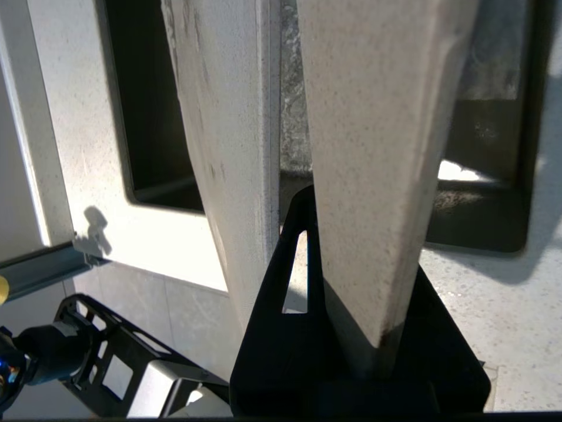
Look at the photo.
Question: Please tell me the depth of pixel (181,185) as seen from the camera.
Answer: 62.8 centimeters

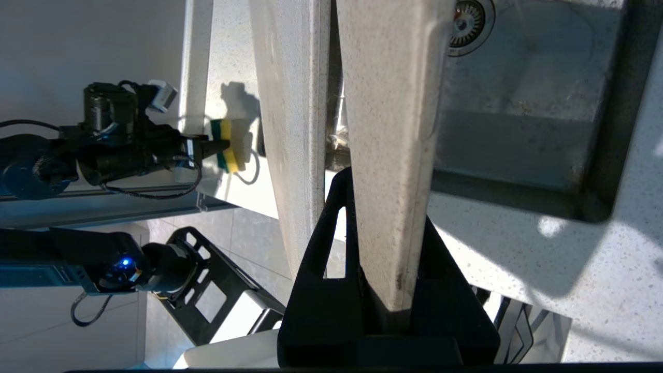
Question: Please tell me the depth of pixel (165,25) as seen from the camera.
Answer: 60.9 centimeters

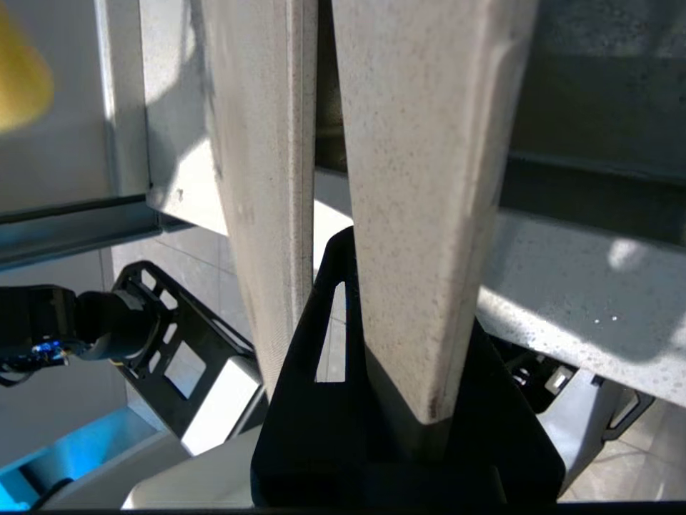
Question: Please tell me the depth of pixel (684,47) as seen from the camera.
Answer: 42.2 centimeters

